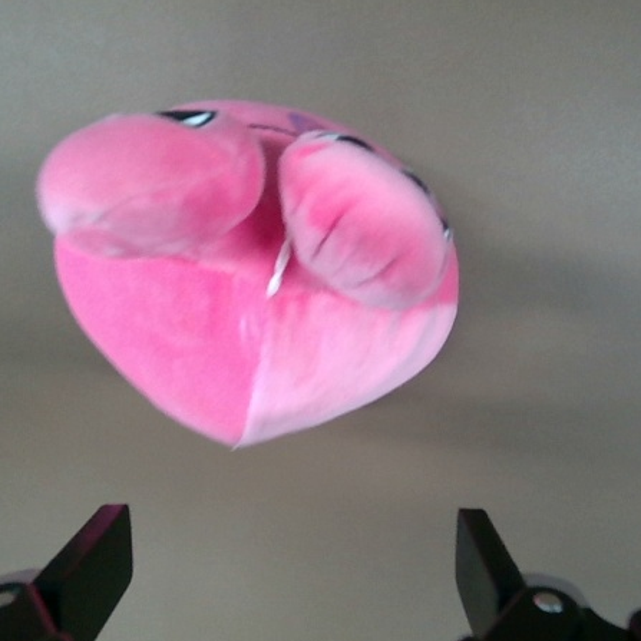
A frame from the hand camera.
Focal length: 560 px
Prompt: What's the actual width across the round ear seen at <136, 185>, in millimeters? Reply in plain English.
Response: The real width of the round ear seen at <136, 185> is roughly 34 mm.

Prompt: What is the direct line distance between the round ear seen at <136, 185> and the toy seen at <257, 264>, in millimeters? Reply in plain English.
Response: From the round ear seen at <136, 185> to the toy seen at <257, 264> it is 56 mm.

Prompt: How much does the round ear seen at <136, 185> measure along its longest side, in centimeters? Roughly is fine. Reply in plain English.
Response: The true length of the round ear seen at <136, 185>, not its pixel size, is 6 cm.

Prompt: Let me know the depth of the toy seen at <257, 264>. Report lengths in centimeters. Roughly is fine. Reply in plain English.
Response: The camera sees the toy seen at <257, 264> at a depth of 18 cm.

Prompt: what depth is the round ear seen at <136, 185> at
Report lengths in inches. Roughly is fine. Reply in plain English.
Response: The round ear seen at <136, 185> has a depth from the camera of 5 in.

